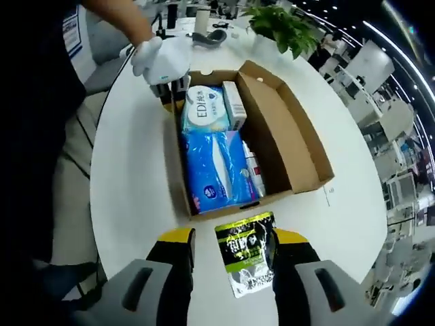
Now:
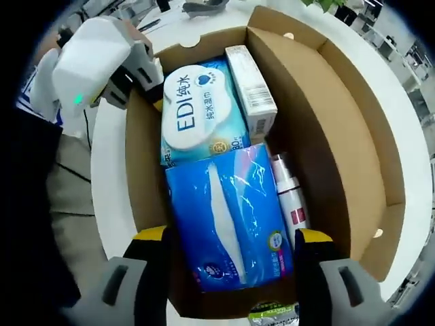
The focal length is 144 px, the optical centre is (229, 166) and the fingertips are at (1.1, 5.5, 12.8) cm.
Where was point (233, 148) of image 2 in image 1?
[223, 131]
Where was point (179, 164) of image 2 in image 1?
[194, 133]
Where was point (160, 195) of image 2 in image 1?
[178, 148]
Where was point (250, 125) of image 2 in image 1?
[232, 122]
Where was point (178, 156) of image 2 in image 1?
[195, 129]
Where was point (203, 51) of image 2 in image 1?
[211, 79]
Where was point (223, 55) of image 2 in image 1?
[220, 84]
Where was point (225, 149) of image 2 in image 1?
[219, 130]
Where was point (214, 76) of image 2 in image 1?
[217, 95]
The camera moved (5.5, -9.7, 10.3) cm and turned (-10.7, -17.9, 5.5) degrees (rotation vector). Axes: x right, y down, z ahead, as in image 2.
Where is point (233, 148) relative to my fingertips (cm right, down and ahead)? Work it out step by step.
Match in image 1: (223, 131)
Lens distortion: small
Without the rotation = (223, 131) rotated by (10.7, 17.9, -5.5) degrees = (265, 97)
Parallax in y = 97 - 148 = -51 px
Pixels from centre = 97 - 166 = -69 px
Depth = (focal length * move down - pixels from centre * move ahead) / parallax = (144 * (-9.7) - (-69) * 10.3) / (-51) = (-1396.8 - (-710.7)) / (-51) = -686.1 / (-51) = 13.5 cm
Right of the camera = (x - centre x) * depth / focal length = (233 - 229) * 13.5 / 144 = 0.4 cm
Down from the camera = (y - centre y) * depth / focal length = (148 - 166) * 13.5 / 144 = -1.7 cm
Offset = (right, down, depth) - fingertips = (0.4, -1.7, 13.5) - (1.1, 5.5, 12.8) = (-0.7, -7.2, 0.7) cm
If I closed now, would that point be between the fingertips? no
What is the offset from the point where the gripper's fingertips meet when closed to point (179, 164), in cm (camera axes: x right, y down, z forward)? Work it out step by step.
Match in image 1: (194, 133)
Lens distortion: small
Without the rotation = (194, 133) rotated by (10.7, 17.9, -5.5) degrees = (235, 106)
Parallax in y = 106 - 164 = -58 px
Pixels from centre = 106 - 166 = -60 px
Depth = (focal length * move down - pixels from centre * move ahead) / parallax = (144 * (-9.7) - (-60) * 10.3) / (-58) = (-1396.8 - (-618)) / (-58) = -778.8 / (-58) = 13.4 cm
Right of the camera = (x - centre x) * depth / focal length = (179 - 229) * 13.4 / 144 = -4.7 cm
Down from the camera = (y - centre y) * depth / focal length = (164 - 166) * 13.4 / 144 = -0.2 cm
Offset = (right, down, depth) - fingertips = (-4.7, -0.2, 13.4) - (1.1, 5.5, 12.8) = (-5.8, -5.7, 0.6) cm
If I closed now, would that point be between the fingertips? no
